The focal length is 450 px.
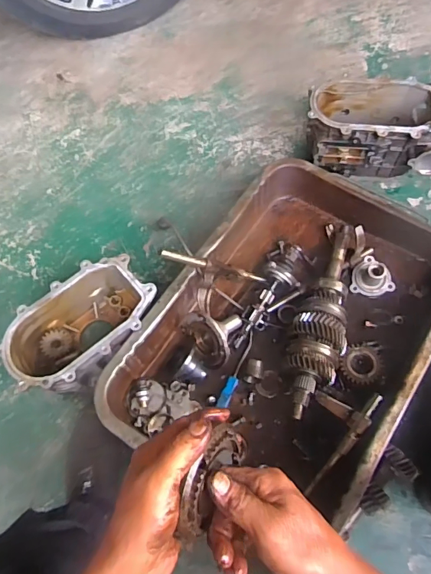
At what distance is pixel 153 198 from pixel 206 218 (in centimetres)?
13.7

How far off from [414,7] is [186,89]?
71.3cm

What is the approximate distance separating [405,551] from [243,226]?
25.03 inches

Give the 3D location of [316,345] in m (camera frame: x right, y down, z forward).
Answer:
(0.173, 0.101, 0.773)

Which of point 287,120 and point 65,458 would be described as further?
point 287,120

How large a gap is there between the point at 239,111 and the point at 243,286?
1.640 ft

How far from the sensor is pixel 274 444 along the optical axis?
79.5 cm

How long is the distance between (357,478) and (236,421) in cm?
22.6

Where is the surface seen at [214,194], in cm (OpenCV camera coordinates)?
(-0.3, -21.1, 102.2)

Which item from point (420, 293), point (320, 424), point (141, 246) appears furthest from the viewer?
point (141, 246)

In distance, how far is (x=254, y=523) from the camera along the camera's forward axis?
325 millimetres

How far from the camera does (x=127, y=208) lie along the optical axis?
3.349 ft

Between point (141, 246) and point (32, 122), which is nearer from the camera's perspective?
point (141, 246)

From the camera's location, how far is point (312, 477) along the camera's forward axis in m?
0.76

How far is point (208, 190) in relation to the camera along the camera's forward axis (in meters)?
1.03

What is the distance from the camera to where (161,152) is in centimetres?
108.7

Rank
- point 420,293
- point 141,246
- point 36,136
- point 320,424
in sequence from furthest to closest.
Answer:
point 36,136 > point 141,246 > point 420,293 > point 320,424

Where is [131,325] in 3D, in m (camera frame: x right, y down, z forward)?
(-0.143, 0.066, 0.771)

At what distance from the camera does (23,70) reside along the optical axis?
4.042ft

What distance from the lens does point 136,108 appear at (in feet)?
3.85

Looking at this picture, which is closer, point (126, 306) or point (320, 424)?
point (320, 424)

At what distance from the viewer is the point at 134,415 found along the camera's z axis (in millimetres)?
812

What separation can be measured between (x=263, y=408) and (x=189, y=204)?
0.47m
